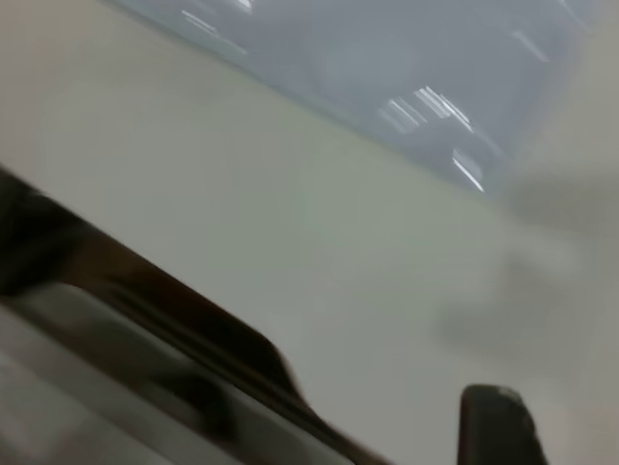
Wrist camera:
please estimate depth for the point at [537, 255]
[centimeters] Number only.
50.3
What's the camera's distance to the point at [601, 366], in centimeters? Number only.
50.1
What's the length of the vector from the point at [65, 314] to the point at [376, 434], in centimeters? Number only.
58.5
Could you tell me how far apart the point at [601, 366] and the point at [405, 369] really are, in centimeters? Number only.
11.0
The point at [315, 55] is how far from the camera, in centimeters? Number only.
52.0
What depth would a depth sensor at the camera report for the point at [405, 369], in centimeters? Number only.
52.2
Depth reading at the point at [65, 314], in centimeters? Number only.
101.5
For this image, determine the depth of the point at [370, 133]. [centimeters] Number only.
51.6
